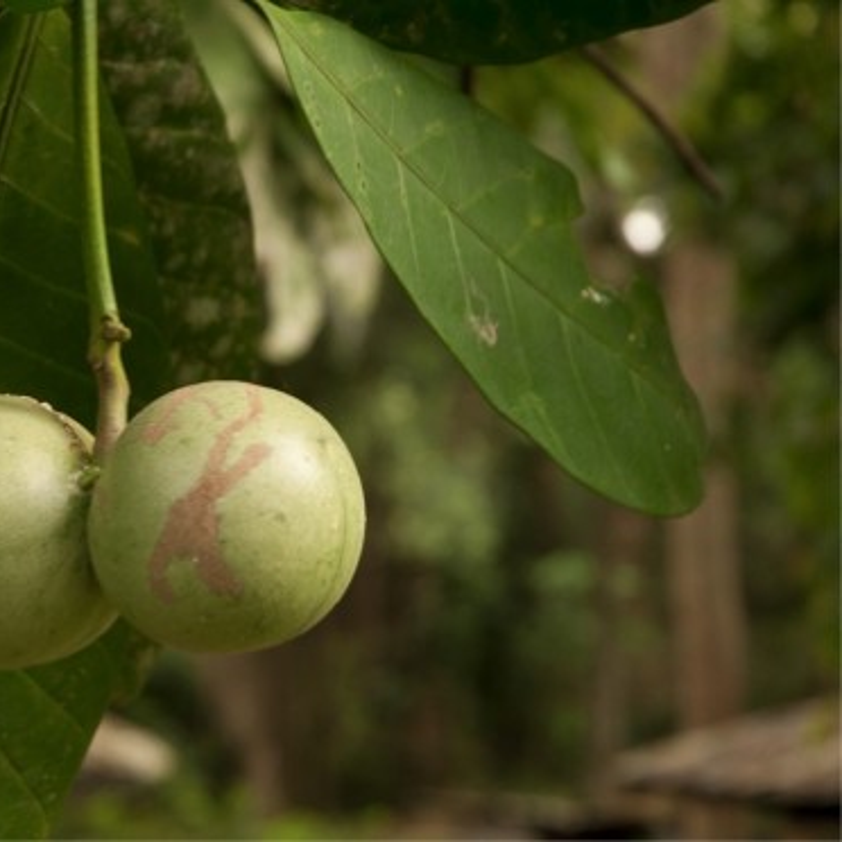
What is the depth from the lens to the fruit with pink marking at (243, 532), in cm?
65.7
